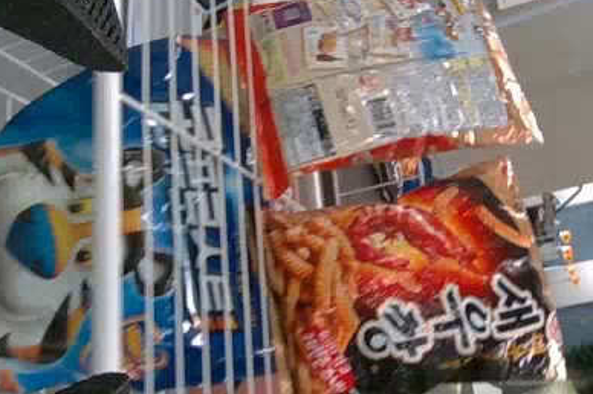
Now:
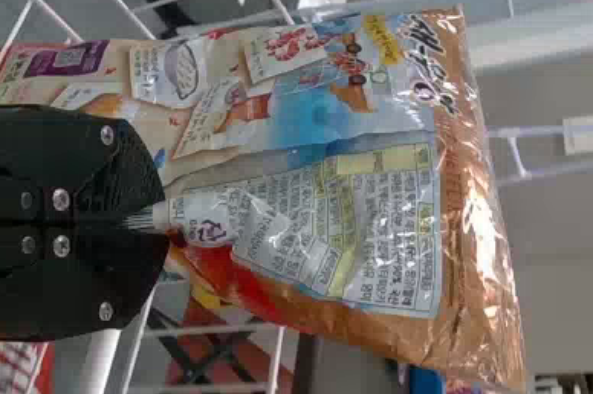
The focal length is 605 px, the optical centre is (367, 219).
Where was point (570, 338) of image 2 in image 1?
[519, 169]
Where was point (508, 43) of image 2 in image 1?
out of view
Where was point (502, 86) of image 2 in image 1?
out of view
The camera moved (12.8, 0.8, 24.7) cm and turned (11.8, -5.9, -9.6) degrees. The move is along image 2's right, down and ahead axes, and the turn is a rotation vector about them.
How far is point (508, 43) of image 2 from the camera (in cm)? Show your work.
Same point in image 1: out of view, so can't triangulate
Estimated depth: about 28.5 cm
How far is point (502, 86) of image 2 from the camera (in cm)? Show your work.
Same point in image 1: out of view, so can't triangulate
Estimated depth: about 175.9 cm
